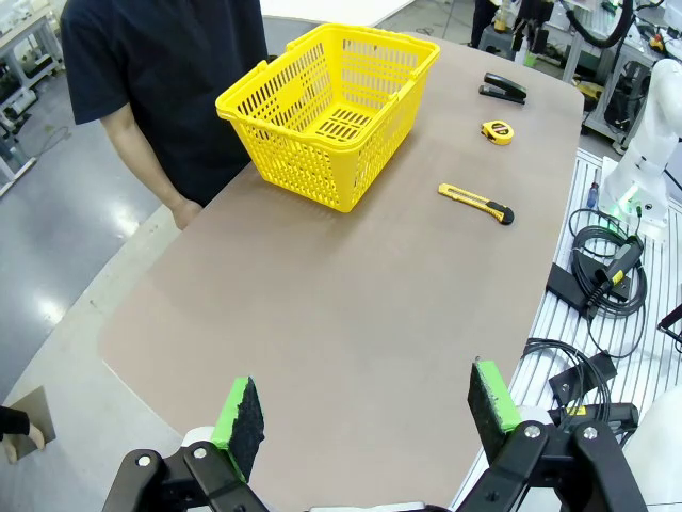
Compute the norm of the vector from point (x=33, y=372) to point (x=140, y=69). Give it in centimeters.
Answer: 162.3
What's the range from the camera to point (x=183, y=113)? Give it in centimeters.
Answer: 69.8
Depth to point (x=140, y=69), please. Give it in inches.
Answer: 23.4
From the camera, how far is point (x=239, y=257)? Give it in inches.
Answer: 24.5
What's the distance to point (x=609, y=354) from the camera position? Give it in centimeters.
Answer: 61.1
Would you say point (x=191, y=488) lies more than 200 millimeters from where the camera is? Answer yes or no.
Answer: No
